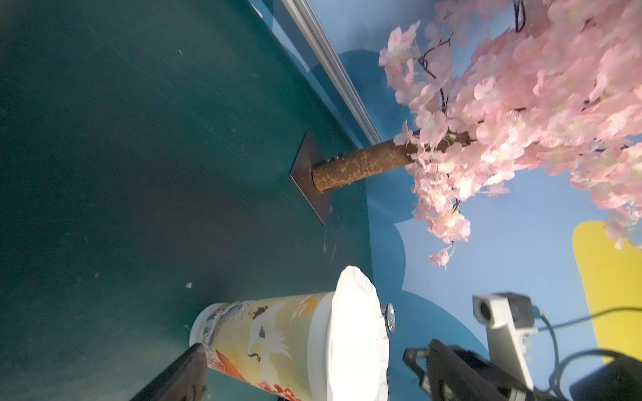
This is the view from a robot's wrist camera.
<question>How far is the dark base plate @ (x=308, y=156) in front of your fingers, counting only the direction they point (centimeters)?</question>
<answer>40.5 centimeters</answer>
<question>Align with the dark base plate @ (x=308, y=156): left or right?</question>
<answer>left</answer>
